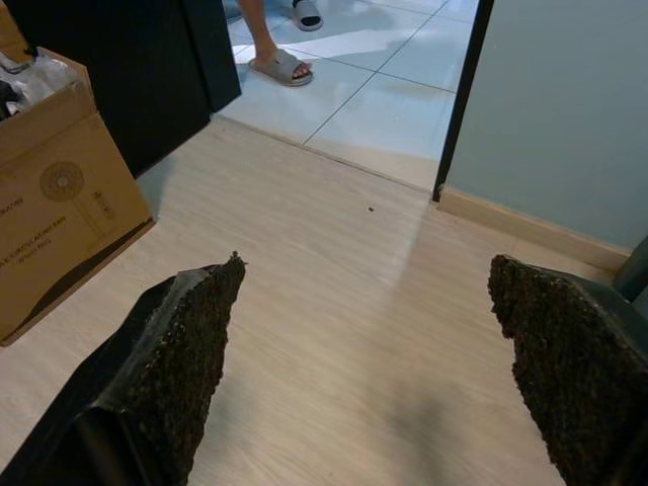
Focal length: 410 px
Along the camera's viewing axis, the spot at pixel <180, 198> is 107 centimeters out.
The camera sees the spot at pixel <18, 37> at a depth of 76 centimeters.
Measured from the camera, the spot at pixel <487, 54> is 74 centimeters away.
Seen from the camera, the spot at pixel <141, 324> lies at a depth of 7 centimeters.
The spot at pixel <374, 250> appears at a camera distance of 95 centimeters.
